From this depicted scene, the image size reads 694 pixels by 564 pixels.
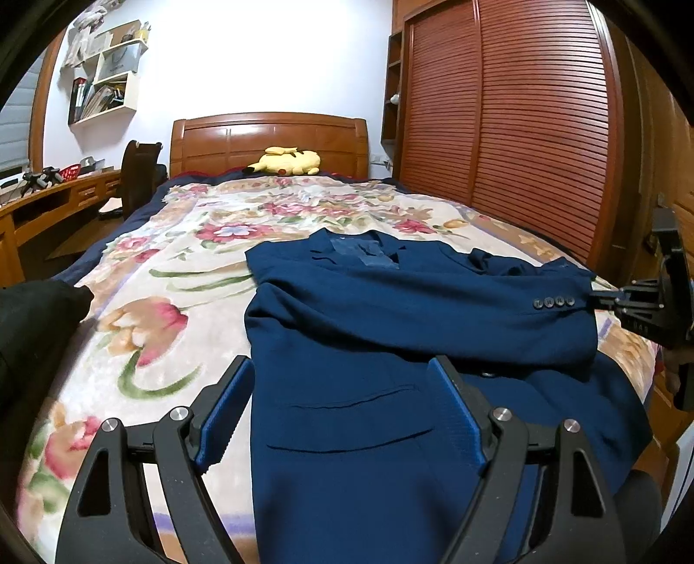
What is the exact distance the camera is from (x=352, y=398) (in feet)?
0.700

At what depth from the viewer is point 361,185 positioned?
1547 millimetres

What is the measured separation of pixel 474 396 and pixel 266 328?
247 mm

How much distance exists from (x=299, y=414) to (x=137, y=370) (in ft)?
0.594

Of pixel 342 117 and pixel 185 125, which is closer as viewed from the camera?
pixel 185 125

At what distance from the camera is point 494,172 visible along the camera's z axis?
37.88 inches

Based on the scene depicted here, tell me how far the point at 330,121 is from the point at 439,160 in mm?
890

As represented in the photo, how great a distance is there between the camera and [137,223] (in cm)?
71.7

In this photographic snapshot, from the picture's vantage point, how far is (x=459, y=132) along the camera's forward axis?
43.06 inches

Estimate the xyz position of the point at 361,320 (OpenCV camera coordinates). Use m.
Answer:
(0.023, 0.032, 0.291)

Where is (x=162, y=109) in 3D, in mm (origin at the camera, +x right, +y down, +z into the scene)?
(-1267, -1283, 1239)

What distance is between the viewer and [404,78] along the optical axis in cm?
132.4

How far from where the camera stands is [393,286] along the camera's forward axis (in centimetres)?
32.3

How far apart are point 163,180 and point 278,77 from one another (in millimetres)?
1077

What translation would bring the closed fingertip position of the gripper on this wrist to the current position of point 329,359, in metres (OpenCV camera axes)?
(-0.011, 0.033, 0.128)

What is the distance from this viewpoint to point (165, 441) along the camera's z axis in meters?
0.055

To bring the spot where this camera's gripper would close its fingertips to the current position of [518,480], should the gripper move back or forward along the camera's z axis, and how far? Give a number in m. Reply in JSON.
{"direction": "back", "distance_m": 0.089}

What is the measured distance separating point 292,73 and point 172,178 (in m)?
1.125

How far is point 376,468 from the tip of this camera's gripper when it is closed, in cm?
9.3

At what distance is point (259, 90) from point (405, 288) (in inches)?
75.44

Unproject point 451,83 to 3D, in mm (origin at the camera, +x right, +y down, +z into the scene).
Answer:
(597, -1122, 1027)

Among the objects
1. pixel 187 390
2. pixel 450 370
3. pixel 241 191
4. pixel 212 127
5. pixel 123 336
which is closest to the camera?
pixel 450 370

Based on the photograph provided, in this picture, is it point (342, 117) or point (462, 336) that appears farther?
point (342, 117)

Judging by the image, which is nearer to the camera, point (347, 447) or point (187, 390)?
point (347, 447)

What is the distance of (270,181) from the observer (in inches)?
54.47

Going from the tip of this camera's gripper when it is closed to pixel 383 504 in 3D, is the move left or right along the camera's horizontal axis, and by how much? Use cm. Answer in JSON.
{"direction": "right", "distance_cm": 2.7}

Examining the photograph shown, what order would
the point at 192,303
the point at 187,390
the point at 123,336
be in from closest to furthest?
the point at 187,390 → the point at 123,336 → the point at 192,303
